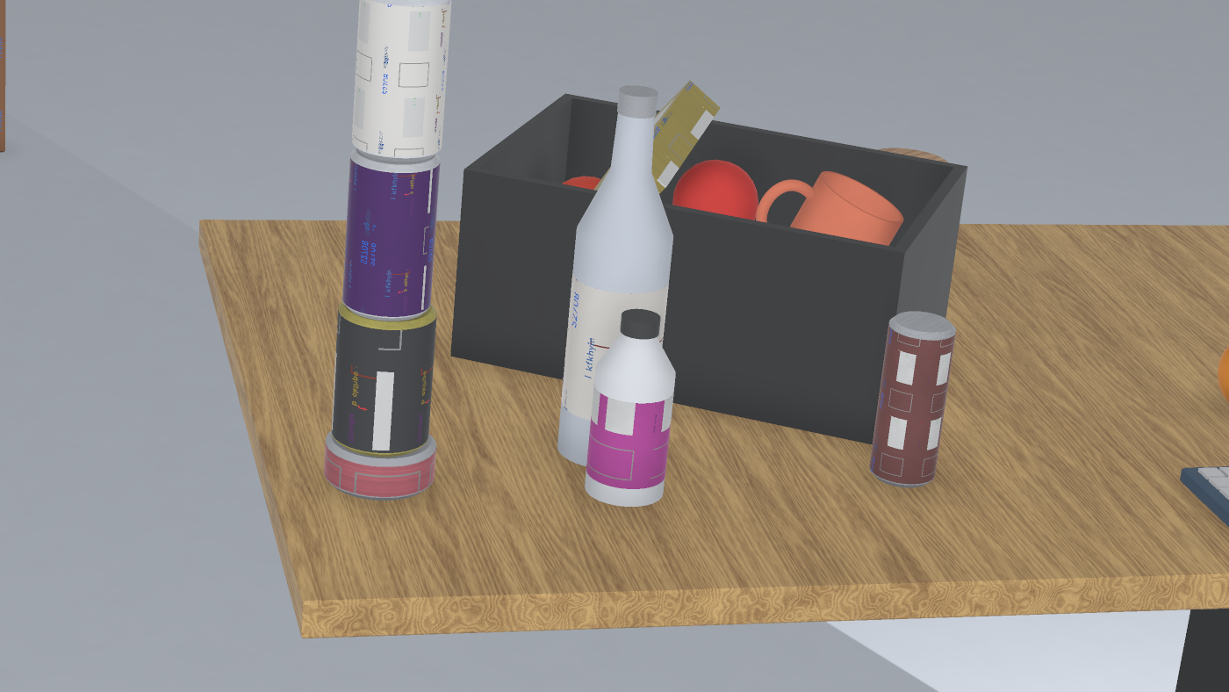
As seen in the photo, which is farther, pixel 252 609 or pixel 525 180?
pixel 252 609

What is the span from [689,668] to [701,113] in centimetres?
123.1

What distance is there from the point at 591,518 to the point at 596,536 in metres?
0.03

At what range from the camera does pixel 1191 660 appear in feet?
10.01

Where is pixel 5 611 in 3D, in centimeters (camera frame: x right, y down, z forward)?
(-77.0, 33.6, 341.2)

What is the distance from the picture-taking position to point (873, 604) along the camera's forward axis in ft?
6.55

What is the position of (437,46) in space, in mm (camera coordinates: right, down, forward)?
(-127, -215, 1935)

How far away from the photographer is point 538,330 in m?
2.29

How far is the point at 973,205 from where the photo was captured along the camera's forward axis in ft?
17.34

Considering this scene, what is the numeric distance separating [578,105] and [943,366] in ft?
1.72

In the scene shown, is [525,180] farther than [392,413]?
Yes

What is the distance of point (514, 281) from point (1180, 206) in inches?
131.86

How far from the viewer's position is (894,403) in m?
2.13

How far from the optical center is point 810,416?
2240 mm

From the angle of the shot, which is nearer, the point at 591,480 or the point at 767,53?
the point at 591,480

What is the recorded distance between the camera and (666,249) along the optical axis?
208.8cm

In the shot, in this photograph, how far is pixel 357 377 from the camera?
2014mm
